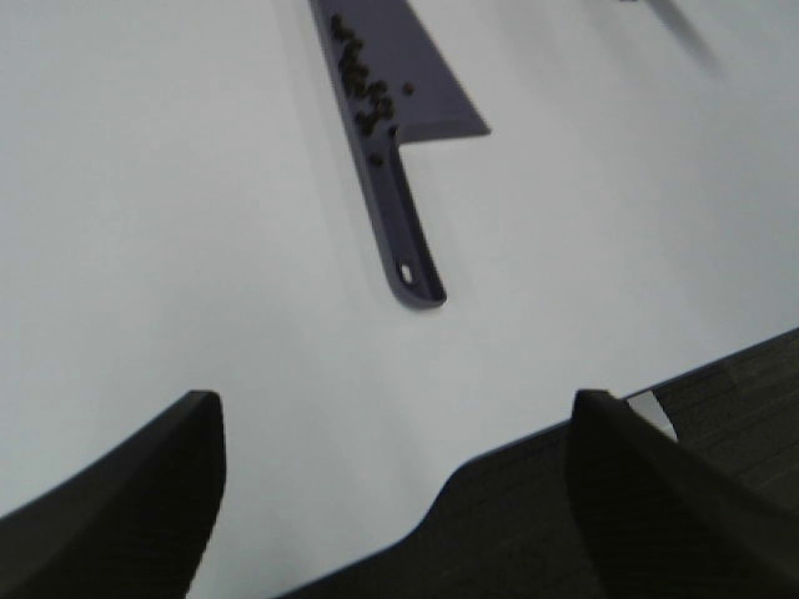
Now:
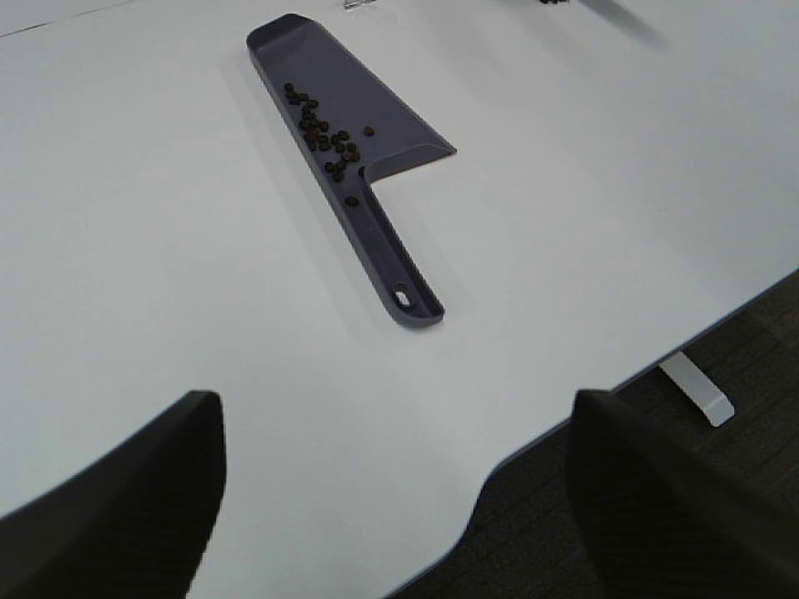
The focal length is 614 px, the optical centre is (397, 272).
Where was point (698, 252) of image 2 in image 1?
[708, 296]
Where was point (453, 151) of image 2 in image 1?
[488, 131]
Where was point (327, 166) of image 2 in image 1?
[359, 116]
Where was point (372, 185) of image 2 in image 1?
[401, 147]
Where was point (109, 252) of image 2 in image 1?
[112, 150]
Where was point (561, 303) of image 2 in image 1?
[562, 316]
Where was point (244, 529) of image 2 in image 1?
hidden
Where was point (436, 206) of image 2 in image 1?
[460, 185]
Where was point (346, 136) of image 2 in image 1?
[384, 88]
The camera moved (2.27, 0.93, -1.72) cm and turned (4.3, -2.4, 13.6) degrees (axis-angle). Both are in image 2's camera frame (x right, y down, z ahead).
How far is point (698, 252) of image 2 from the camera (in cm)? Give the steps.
Same point in image 1: (708, 296)
Lens distortion: small
Without the rotation = (708, 296) rotated by (-4.3, 2.4, -13.6) degrees = (744, 264)
Disparity in x = 744 - 698 = 46 px
Pixels from centre = 744 - 397 = 347 px
Depth = (focal length * move right - pixels from centre * move ahead) / disparity = (614 * 2.27 - 347 * (-1.72)) / 46 = (1393.78 - (-596.84)) / 46 = 1990.62 / 46 = 43.3 cm
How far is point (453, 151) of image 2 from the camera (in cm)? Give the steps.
Same point in image 1: (488, 131)
Lens distortion: small
Without the rotation = (488, 131) rotated by (-4.3, 2.4, -13.6) degrees = (483, 157)
Disparity in x = 483 - 453 = 30 px
Pixels from centre = 483 - 397 = 86 px
Depth = (focal length * move right - pixels from centre * move ahead) / disparity = (614 * 2.27 - 86 * (-1.72)) / 30 = (1393.78 - (-147.92)) / 30 = 1541.7 / 30 = 51.4 cm
